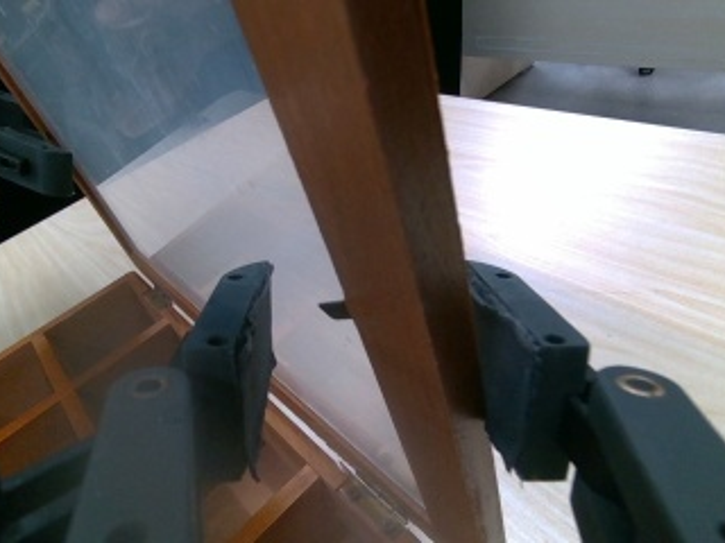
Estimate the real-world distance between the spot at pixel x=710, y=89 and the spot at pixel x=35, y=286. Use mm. 1962 mm or so.
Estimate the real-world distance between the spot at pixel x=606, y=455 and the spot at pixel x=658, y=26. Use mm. 1774 mm or so.
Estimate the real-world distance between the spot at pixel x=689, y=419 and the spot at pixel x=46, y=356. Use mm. 287 mm or so.
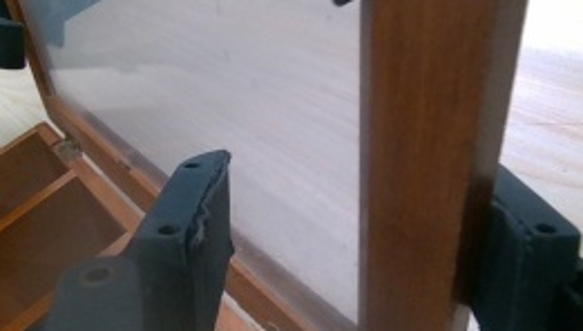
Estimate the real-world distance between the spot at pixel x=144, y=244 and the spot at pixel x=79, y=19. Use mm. 150 mm or so.
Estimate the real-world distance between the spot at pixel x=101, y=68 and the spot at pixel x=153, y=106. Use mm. 43 mm or so.
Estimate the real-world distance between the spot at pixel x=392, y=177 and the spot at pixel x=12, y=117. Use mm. 425 mm or so.
